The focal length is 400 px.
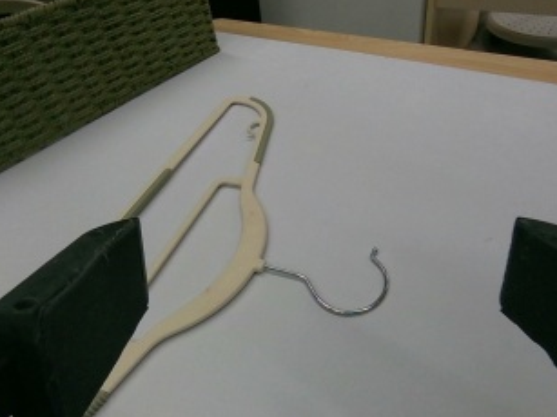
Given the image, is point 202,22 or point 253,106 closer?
point 253,106

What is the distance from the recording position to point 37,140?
0.405 metres

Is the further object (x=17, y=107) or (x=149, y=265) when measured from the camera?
(x=17, y=107)

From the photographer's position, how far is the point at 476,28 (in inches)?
68.97

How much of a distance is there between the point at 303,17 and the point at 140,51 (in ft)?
4.456

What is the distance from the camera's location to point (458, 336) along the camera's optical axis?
20.3 cm

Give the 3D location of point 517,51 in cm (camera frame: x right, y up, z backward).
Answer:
(100.8, 66.0, -162.4)

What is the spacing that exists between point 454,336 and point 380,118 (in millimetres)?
219

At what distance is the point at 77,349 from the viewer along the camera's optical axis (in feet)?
0.222

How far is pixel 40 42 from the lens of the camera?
38.0cm

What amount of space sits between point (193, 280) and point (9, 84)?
0.281m

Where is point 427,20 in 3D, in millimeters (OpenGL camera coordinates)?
(523, 659, -1365)

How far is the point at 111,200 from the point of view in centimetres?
33.4

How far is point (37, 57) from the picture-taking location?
0.382 m

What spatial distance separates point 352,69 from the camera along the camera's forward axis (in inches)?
17.55

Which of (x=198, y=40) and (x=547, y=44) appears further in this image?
(x=547, y=44)

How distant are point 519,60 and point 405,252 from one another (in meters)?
0.339

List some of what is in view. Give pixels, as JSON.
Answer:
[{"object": "cream hanger", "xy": [253, 229]}]
